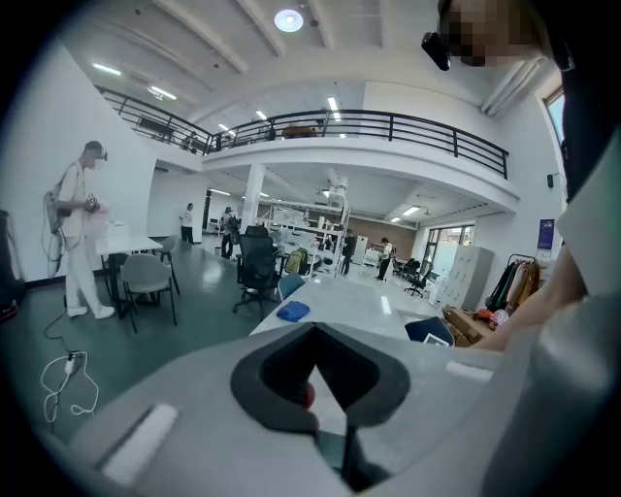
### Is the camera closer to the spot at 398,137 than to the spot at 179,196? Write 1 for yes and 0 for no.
1

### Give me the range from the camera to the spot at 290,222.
2.66 metres

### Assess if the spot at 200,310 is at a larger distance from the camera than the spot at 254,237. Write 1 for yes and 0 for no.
0

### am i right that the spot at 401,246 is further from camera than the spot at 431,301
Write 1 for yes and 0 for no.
1

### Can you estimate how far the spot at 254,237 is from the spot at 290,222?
0.85 metres

